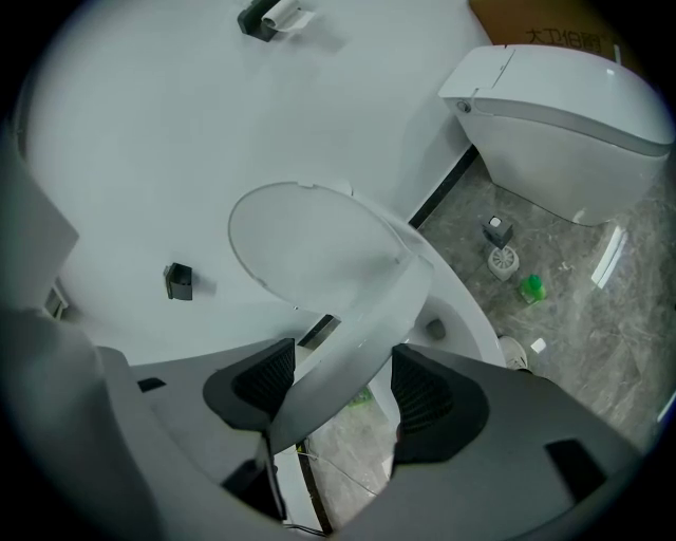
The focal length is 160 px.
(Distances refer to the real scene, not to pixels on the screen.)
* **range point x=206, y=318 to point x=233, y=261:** 598 mm
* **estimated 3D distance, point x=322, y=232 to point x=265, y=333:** 1175 mm
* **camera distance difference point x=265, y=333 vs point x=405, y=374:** 1104 mm
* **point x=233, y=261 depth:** 685 mm
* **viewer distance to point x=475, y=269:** 560 mm
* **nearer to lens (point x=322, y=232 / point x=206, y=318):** point x=322, y=232
